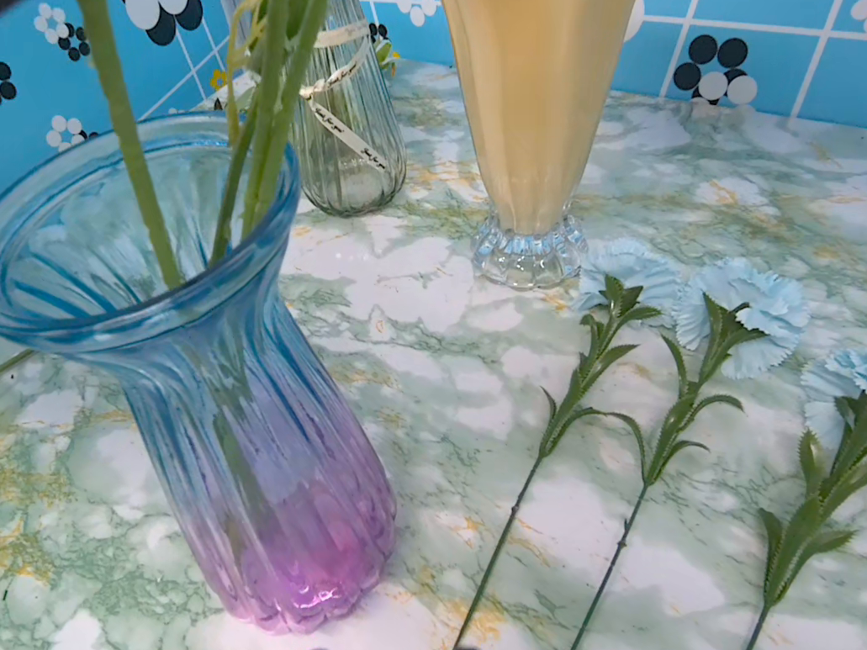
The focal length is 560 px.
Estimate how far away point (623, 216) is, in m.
0.486
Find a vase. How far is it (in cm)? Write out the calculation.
Location: (271, 471)
Opposite edges: (62, 153), (394, 535)
Span in pixels = √((394 − 62)² + (535 − 153)²) = 506 px
Real span ≈ 21.0 cm
Distance = focal length × real span / span in pixels = 560 × 21.0 / 506 = 23.2 cm
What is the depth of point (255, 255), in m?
0.152
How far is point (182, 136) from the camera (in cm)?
20.3
